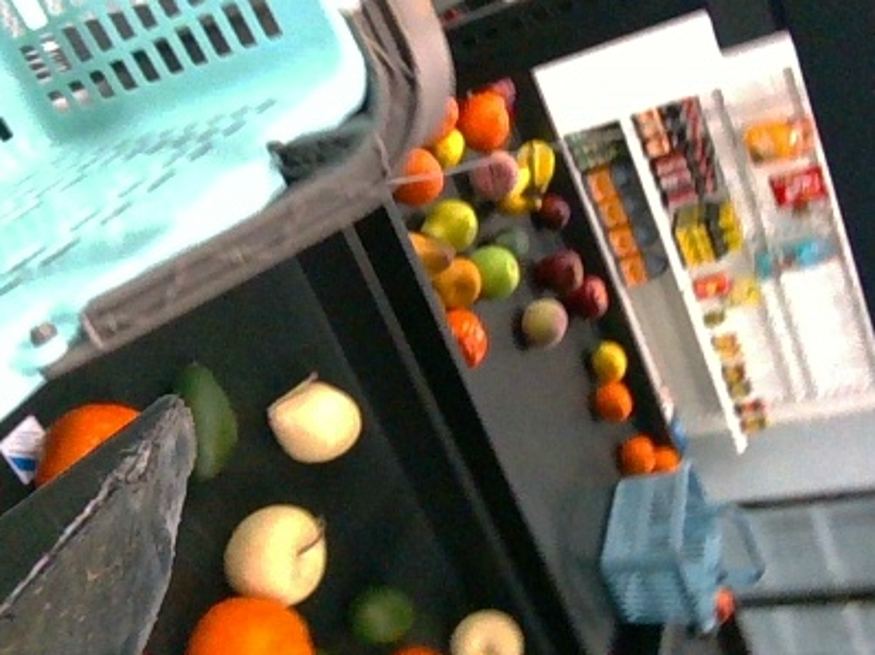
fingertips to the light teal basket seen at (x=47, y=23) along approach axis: 366 millimetres.
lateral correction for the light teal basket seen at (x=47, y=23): Left.
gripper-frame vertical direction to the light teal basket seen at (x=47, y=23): Down.
